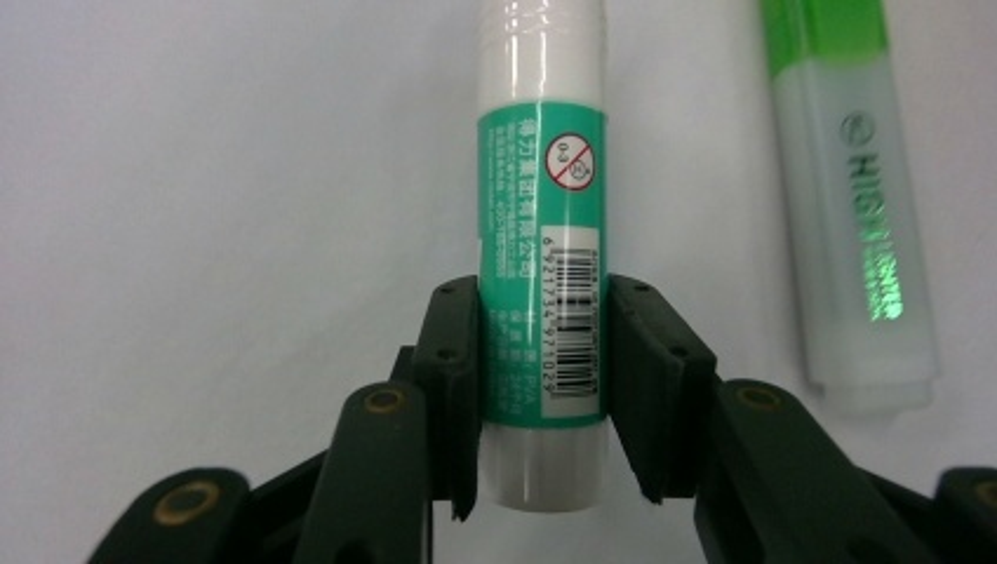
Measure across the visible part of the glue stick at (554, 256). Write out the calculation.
Real span ≈ 2.0 cm
Edges: (480, 256), (605, 256)
Span in pixels = 605 − 480 = 125 px
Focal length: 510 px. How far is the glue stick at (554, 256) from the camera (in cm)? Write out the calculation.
Depth = focal length × real span / span in pixels = 510 × 2.0 / 125 = 8.2 cm
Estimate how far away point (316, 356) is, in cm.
13.3
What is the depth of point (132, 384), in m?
0.14
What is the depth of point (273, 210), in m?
0.14
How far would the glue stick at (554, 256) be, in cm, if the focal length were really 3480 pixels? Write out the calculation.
Depth = focal length × real span / span in pixels = 3480 × 2.0 / 125 = 55.7 cm
